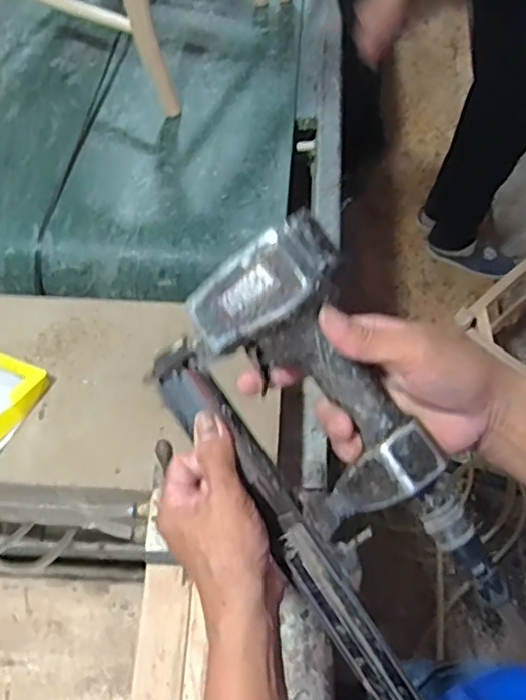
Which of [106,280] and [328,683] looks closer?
[328,683]

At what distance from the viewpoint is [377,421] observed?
0.418 m

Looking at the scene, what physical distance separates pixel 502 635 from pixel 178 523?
1215mm

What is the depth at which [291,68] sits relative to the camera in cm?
129.8

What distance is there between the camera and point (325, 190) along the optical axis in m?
1.123

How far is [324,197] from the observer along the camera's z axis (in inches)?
43.77

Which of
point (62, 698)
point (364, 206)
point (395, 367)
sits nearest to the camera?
point (395, 367)

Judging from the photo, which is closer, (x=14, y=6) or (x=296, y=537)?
(x=296, y=537)

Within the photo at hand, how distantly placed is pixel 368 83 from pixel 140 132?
87.6 centimetres

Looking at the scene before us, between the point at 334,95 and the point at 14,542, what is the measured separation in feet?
3.298

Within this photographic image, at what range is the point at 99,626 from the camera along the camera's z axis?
1026 millimetres

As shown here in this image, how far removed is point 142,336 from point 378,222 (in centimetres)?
128.8

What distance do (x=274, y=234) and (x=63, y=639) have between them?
0.876 meters

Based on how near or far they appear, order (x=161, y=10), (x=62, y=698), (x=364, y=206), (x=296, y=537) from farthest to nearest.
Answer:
(x=364, y=206) > (x=161, y=10) > (x=62, y=698) > (x=296, y=537)

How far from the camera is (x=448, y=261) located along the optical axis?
174.4cm

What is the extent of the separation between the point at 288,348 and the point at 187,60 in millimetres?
1080

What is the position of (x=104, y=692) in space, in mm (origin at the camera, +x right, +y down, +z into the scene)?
(-244, 526, 973)

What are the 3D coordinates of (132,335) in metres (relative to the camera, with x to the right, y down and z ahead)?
(-0.176, -0.019, 0.846)

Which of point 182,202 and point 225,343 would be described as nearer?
point 225,343

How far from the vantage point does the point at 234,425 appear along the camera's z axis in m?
0.463

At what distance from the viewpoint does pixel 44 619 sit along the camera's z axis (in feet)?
3.384

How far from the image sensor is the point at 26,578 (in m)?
1.060

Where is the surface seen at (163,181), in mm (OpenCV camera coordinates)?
(-178, -302, 1123)
